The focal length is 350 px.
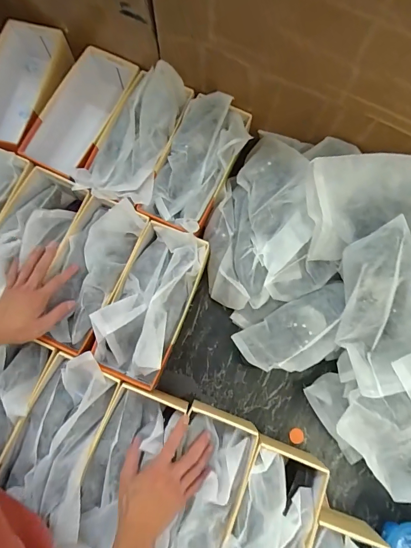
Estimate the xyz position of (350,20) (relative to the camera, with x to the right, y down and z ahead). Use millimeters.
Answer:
(179, -313, 433)

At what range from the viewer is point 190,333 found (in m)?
0.706

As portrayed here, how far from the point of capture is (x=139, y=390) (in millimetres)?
590

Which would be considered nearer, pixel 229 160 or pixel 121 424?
pixel 121 424

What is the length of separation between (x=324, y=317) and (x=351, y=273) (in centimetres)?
9.3

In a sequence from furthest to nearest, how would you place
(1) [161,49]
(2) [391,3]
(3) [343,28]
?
(1) [161,49] → (3) [343,28] → (2) [391,3]

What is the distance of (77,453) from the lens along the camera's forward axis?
0.553m

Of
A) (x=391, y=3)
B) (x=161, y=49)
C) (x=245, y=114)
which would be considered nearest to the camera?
(x=391, y=3)

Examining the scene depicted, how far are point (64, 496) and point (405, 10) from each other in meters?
0.800

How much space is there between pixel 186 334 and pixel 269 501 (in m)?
0.313

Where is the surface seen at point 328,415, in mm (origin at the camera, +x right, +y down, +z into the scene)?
(227, 263, 650)

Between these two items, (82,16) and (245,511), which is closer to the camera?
(245,511)

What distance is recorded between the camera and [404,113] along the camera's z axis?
1.770ft

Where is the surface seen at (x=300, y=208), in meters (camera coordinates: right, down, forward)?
(0.161, -0.112, 0.597)

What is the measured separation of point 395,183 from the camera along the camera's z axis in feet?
1.812

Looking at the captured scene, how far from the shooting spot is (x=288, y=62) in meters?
0.568

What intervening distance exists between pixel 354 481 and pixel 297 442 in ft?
0.400

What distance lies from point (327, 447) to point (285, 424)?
8.8 centimetres

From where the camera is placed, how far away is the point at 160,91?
699 millimetres

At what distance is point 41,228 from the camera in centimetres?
63.5

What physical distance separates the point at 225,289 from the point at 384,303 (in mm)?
268

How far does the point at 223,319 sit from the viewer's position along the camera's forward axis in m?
0.700

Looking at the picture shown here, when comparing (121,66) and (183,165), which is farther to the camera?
(121,66)
